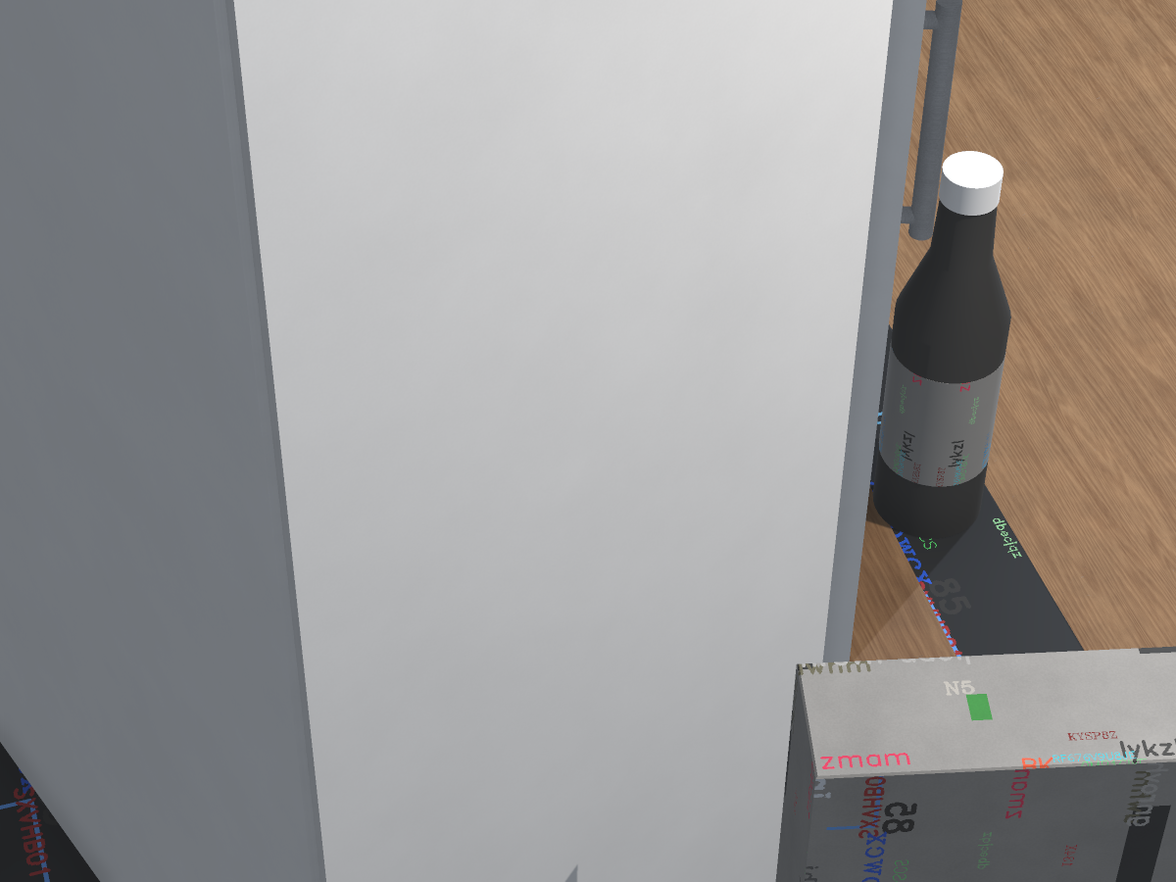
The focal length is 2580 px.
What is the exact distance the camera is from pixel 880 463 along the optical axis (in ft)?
4.602

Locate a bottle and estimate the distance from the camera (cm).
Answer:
[946, 363], 132.1 cm

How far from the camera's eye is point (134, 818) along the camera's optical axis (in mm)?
1126

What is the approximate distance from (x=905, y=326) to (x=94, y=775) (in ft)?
1.539

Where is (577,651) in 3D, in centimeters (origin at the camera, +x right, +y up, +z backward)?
(-0.4, -7.7, -94.3)

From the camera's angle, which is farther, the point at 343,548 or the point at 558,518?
the point at 558,518

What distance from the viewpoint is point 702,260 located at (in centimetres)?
85.2

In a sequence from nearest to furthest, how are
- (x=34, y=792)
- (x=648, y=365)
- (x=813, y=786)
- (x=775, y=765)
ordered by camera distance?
(x=648, y=365)
(x=813, y=786)
(x=775, y=765)
(x=34, y=792)

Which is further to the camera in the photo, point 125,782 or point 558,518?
point 125,782

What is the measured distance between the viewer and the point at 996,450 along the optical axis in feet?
7.669

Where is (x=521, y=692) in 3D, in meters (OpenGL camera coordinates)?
(-0.024, -0.091, -0.937)

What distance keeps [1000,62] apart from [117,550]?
1957 millimetres

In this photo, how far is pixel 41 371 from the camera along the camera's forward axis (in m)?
0.954

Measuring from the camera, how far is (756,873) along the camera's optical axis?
1.131 m

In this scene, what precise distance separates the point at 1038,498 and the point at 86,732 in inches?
51.87

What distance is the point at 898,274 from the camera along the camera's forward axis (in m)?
2.514

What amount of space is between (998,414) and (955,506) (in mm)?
995

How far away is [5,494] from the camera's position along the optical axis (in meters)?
1.079
